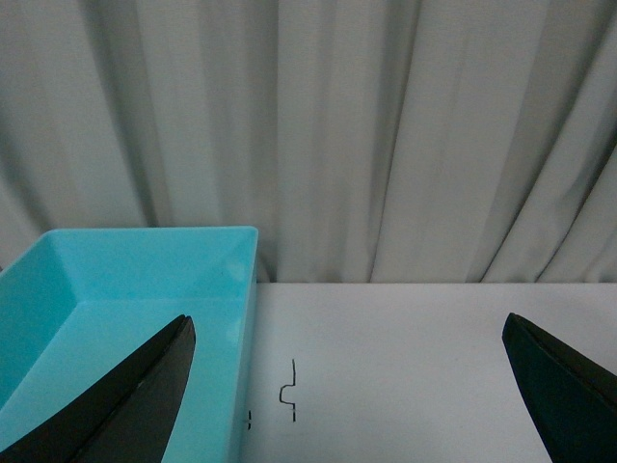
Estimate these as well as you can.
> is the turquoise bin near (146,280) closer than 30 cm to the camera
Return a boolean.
false
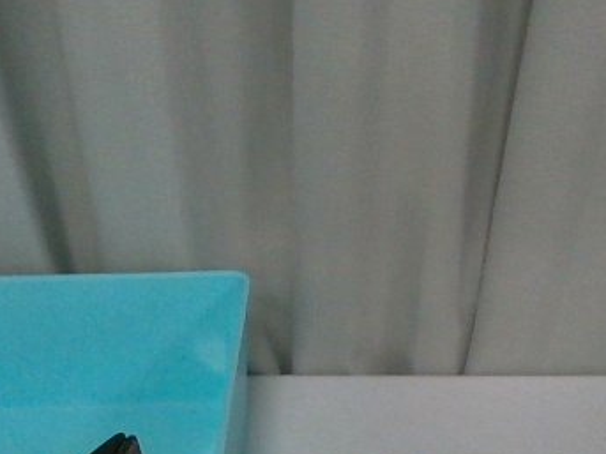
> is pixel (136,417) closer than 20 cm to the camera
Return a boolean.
false
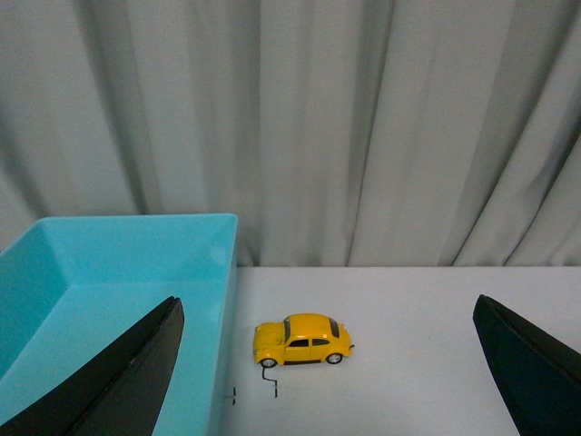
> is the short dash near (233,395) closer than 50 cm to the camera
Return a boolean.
true
